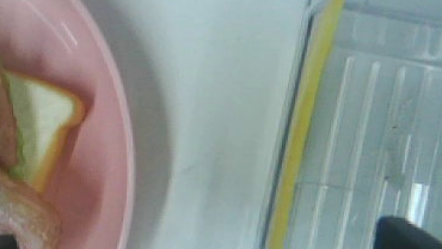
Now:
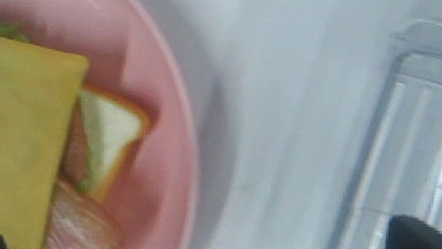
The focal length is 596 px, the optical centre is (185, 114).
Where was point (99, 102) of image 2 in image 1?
[29, 84]
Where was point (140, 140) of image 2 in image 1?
[75, 127]
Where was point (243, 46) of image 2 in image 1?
[174, 29]
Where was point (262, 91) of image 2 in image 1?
[196, 73]
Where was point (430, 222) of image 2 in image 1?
[370, 190]
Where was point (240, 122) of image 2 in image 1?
[177, 105]
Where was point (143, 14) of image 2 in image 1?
out of view
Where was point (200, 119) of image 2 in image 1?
[136, 105]
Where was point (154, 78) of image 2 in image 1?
[86, 62]
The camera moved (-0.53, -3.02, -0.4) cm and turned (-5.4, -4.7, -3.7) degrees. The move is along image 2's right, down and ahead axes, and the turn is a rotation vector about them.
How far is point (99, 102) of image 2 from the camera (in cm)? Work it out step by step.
In image 1: (29, 84)
Lens distortion: small
With the camera's turn undone = (29, 84) rotated by (5.4, 4.7, 3.7) degrees = (83, 20)
Parallax in y = 20 - 102 = -82 px
Pixels from centre = 20 - 114 = -94 px
Depth = (focal length * move down - pixels from centre * move ahead) / parallax = (596 * (-3.02) - (-94) * (-0.4)) / (-82) = (-1799.92 - 37.6) / (-82) = -1837.52 / (-82) = 22.4 cm
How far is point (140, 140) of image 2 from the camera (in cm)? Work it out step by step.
In image 1: (75, 127)
Lens distortion: small
With the camera's turn undone = (75, 127) rotated by (5.4, 4.7, 3.7) degrees = (126, 65)
Parallax in y = 65 - 140 = -75 px
Pixels from centre = 65 - 114 = -49 px
Depth = (focal length * move down - pixels from centre * move ahead) / parallax = (596 * (-3.02) - (-49) * (-0.4)) / (-75) = (-1799.92 - 19.6) / (-75) = -1819.52 / (-75) = 24.3 cm
